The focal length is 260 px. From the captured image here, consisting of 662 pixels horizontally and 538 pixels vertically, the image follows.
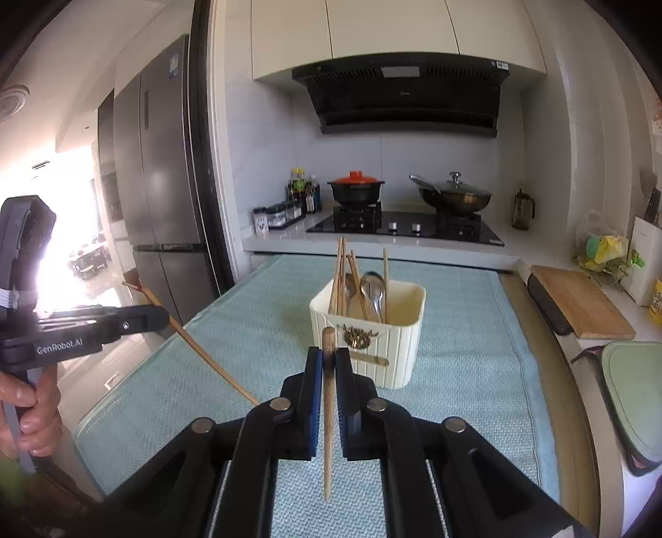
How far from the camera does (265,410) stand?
0.074m

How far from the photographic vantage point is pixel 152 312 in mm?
157

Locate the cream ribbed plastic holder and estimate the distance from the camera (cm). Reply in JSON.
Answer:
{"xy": [396, 352], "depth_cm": 32.5}

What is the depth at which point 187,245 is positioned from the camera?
104.1cm

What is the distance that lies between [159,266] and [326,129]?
1.177m

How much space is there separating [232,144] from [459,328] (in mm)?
972

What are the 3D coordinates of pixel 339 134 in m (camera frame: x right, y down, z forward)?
(0.064, -0.805, 1.179)

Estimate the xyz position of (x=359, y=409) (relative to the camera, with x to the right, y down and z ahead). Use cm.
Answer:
(1.1, 4.0, 7.7)

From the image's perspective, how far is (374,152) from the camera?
45.99 inches

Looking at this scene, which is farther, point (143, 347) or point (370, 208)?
point (143, 347)

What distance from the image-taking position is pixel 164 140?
0.833m

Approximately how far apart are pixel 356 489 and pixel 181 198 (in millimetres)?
1158

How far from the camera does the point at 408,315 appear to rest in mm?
391

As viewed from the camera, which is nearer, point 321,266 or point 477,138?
point 321,266

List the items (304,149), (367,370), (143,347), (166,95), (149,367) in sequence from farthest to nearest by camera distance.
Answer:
1. (143,347)
2. (304,149)
3. (166,95)
4. (149,367)
5. (367,370)

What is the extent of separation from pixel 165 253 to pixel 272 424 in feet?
4.538

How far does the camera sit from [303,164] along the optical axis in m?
1.313

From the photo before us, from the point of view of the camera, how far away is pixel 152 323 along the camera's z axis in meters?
0.158
